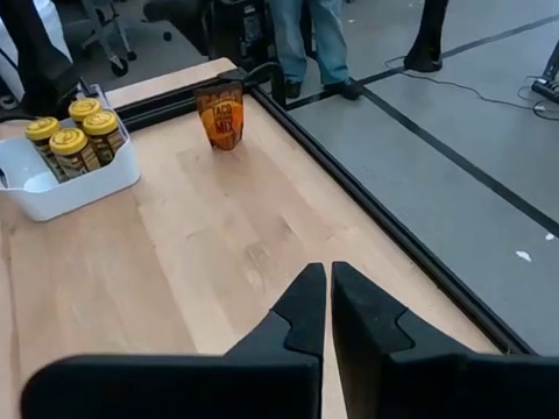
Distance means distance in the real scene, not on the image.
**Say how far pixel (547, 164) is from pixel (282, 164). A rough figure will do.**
1.8 metres

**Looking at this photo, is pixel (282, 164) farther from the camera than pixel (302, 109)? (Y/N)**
N

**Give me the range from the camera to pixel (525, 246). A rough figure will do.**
1.5 metres

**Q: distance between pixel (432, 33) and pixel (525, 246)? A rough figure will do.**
1.6 metres

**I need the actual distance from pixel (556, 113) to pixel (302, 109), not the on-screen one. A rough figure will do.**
1.5 metres

